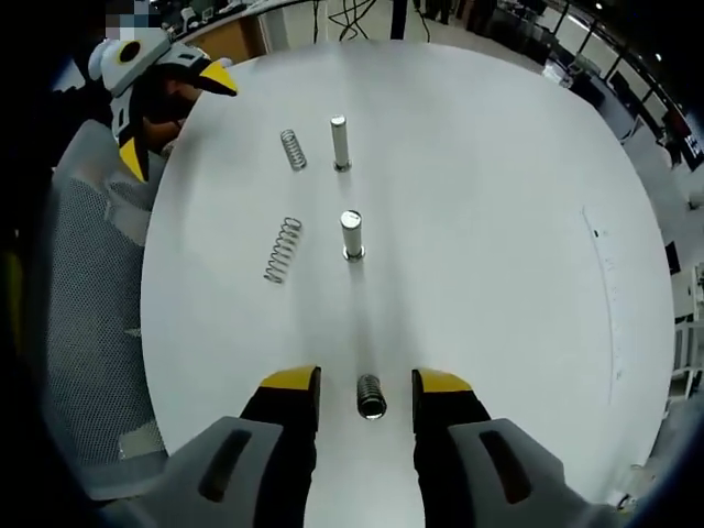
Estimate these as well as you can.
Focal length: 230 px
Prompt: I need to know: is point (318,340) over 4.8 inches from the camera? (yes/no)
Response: yes

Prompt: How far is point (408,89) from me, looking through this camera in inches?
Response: 9.7

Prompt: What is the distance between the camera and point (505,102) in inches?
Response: 10.0

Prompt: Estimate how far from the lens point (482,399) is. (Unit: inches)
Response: 6.1

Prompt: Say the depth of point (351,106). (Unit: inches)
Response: 9.2

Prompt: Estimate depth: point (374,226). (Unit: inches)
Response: 7.5

